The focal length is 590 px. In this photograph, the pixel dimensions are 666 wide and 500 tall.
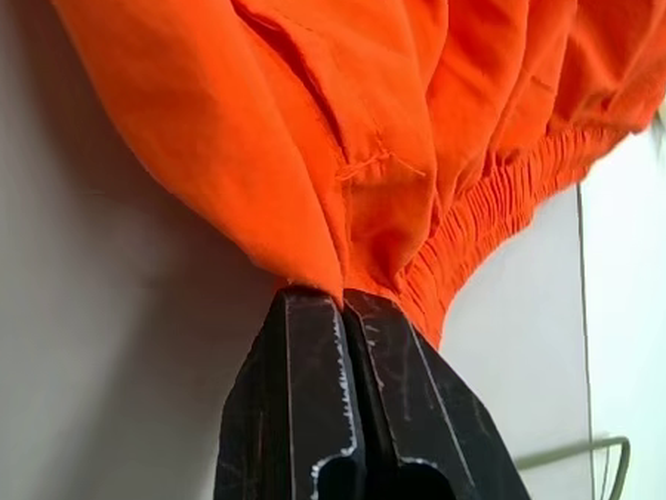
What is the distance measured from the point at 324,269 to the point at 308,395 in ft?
0.07

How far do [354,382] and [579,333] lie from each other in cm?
25.1

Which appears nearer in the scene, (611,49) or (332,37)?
(332,37)

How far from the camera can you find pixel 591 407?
29.8 centimetres

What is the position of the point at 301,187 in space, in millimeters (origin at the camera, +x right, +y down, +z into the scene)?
(-5, -9, 82)

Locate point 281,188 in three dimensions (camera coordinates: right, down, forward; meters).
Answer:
(-0.007, -0.008, 0.080)

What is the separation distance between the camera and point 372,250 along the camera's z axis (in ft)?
0.36

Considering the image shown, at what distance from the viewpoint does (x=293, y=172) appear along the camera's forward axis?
82mm

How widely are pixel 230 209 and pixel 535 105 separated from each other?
0.12 m

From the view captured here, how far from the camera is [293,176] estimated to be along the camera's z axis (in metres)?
0.08

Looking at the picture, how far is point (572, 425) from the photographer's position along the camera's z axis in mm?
279

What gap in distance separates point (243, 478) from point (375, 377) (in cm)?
1.8

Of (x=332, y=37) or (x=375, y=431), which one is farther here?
(x=332, y=37)

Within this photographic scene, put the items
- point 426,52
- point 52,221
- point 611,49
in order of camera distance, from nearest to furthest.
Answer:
point 52,221, point 426,52, point 611,49

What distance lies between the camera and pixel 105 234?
9.1cm

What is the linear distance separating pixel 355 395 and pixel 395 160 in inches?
1.88

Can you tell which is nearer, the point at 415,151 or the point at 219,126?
the point at 219,126

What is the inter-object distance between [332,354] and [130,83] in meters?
0.04

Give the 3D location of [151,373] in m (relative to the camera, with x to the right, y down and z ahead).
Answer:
(-0.030, 0.021, 0.096)

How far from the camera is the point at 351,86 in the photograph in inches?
3.95

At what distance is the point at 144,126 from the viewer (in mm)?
76

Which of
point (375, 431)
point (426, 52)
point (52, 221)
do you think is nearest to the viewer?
point (375, 431)

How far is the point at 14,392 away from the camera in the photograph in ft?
0.27
